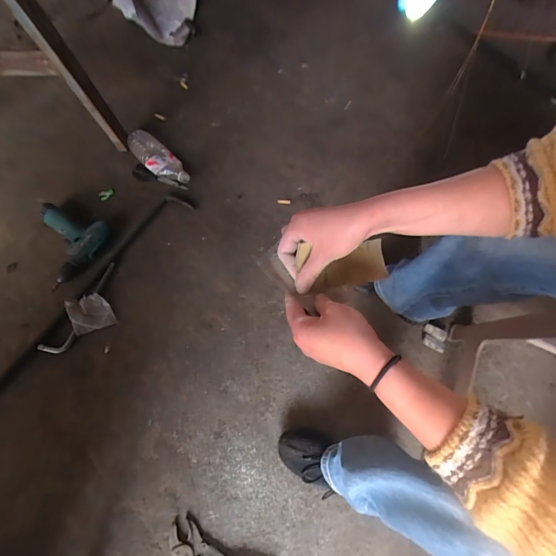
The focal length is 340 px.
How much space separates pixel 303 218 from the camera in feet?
1.284

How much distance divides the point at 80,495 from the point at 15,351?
342 millimetres

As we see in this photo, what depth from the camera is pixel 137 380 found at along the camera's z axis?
760 millimetres

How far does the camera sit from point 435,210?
14.62 inches

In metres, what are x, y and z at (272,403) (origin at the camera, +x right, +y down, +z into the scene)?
(-0.013, 0.285, 0.768)

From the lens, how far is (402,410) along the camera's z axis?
0.972ft

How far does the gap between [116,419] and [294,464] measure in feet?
1.280

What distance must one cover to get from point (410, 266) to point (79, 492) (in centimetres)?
80.8

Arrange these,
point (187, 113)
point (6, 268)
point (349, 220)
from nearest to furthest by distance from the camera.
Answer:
point (349, 220)
point (6, 268)
point (187, 113)

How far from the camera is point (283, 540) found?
675 mm

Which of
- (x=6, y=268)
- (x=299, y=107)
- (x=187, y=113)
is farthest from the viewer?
(x=299, y=107)

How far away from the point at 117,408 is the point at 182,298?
278 millimetres

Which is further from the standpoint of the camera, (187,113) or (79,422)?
(187,113)

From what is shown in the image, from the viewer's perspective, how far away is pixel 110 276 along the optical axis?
82.7 cm

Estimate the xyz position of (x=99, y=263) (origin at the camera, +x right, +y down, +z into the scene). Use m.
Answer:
(-0.438, -0.036, 0.829)

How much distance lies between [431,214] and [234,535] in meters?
0.702

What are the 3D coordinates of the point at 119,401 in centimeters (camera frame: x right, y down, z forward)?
(-34.5, 26.8, 73.8)

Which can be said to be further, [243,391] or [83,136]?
[83,136]

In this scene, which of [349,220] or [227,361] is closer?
[349,220]

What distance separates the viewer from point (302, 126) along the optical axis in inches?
43.11

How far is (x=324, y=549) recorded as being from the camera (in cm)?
67.8

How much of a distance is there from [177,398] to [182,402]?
13mm

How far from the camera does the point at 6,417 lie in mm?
696
